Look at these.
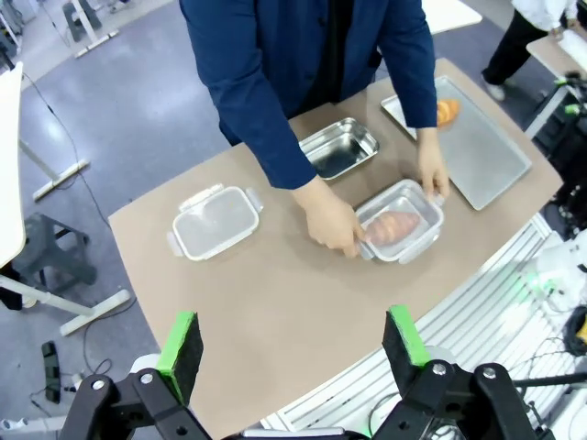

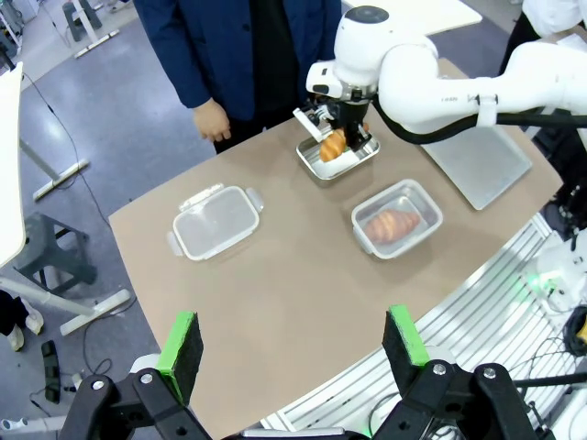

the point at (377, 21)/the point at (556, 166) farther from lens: point at (556, 166)
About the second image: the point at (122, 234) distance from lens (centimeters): 75
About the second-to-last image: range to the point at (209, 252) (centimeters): 72
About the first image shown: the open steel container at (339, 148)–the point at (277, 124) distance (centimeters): 30
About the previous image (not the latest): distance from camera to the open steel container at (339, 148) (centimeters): 84
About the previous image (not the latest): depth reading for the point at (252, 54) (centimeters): 53
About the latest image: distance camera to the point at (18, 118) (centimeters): 97
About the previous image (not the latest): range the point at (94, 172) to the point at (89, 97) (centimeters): 80
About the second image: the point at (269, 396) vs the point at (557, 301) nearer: point at (269, 396)
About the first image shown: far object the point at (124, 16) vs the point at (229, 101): point at (124, 16)
